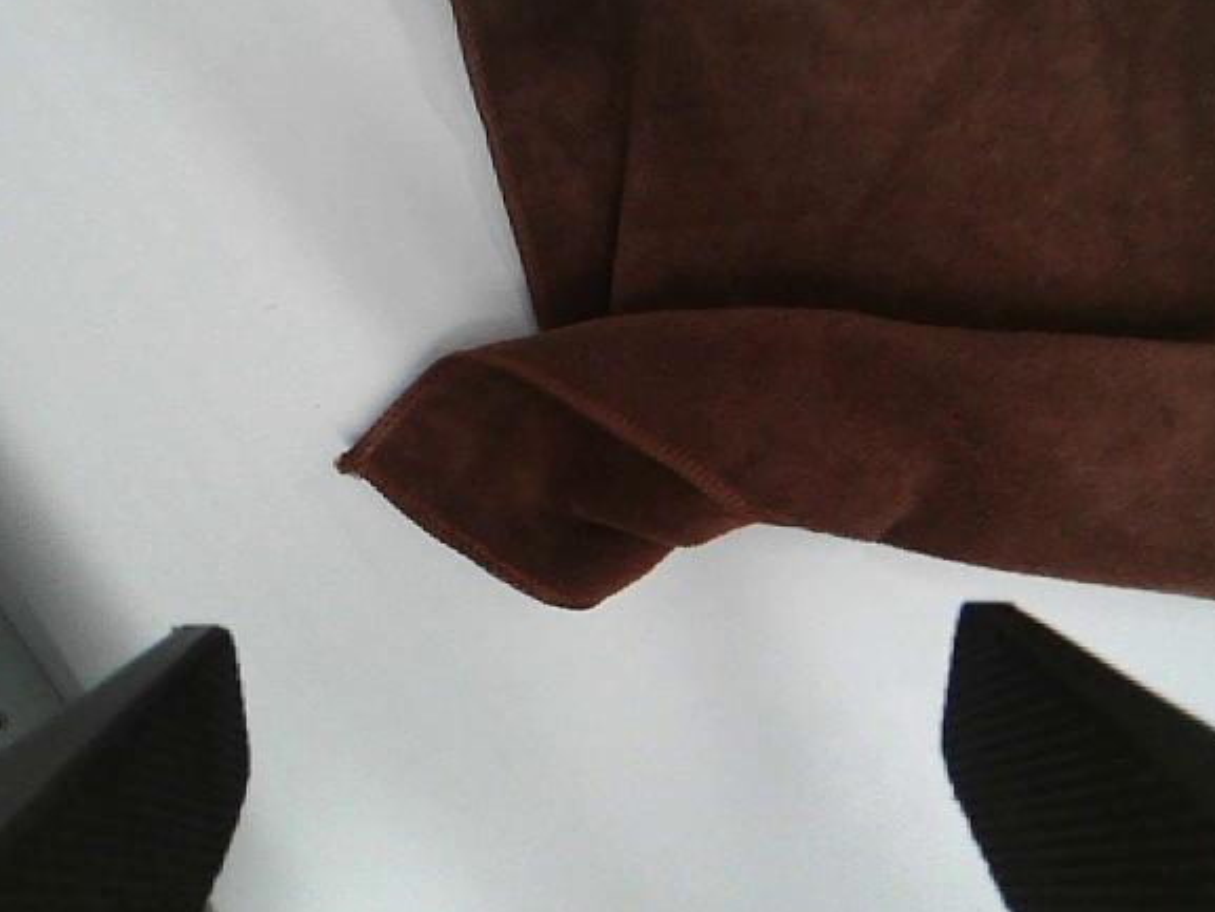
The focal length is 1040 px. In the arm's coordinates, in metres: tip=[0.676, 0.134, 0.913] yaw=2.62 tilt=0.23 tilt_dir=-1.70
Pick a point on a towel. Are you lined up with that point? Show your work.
Towel: at (609, 481)
Where the gripper would land: (626, 447)
Gap right in the image ~ -0.005 m
Gap up in the image ~ -0.012 m
Image right, in the arm's axes = (cos(yaw), sin(yaw)) = (cos(2.62), sin(2.62)) = (-0.867, 0.498)
Image up, in the arm's axes = (-sin(yaw), cos(yaw)) = (-0.498, -0.867)
Move = gap right * image right + gap up * image up = -0.005 * (-0.867, 0.498) + (-0.012) * (-0.498, -0.867) = (0.010, 0.008) m
Target = tip + move = (0.676, 0.134) + (0.010, 0.008) = (0.686, 0.142) m
Length of the move = sqrt(0.010**2 + 0.008**2) = 0.013 m
Lined up (within 0.02 m)? 0.013 < 0.02, so yes
